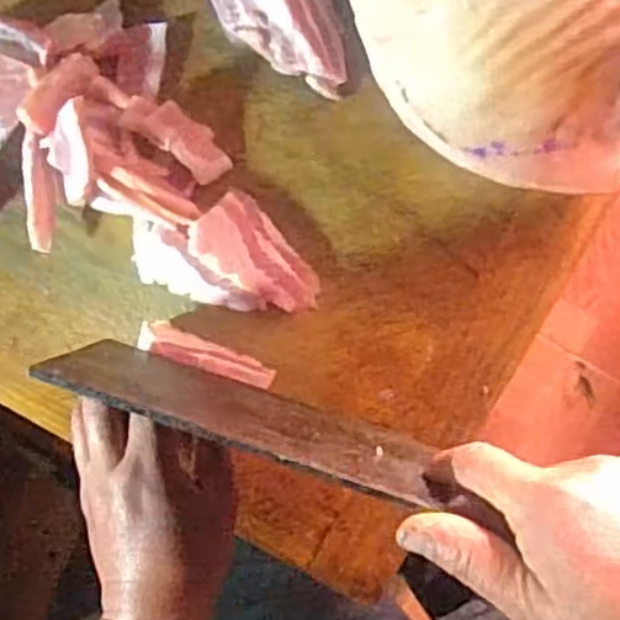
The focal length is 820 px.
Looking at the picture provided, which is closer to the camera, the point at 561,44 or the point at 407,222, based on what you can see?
the point at 561,44

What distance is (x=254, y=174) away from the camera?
1.703 ft

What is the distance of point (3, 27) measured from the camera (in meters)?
0.472

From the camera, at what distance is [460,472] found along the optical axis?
36.5 cm

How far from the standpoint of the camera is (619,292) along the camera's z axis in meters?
1.333

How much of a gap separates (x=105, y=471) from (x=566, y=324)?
102.6cm

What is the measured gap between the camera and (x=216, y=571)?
1.513 ft

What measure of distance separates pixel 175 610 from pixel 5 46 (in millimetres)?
335

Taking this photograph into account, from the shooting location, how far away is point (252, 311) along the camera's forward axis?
20.26 inches

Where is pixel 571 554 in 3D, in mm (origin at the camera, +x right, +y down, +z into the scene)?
(96, 92, 317)

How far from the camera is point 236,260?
19.69 inches

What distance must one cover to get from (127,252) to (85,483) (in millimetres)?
149

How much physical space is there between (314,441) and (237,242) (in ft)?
0.499

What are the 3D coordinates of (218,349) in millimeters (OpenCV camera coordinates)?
(-59, 25, 514)

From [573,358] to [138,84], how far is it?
991 mm

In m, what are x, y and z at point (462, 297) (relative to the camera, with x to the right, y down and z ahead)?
(0.094, -0.007, 0.531)

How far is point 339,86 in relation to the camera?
51.2 centimetres

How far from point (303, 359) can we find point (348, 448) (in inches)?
4.91

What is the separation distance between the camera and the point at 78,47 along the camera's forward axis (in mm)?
488

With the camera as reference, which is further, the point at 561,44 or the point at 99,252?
the point at 99,252
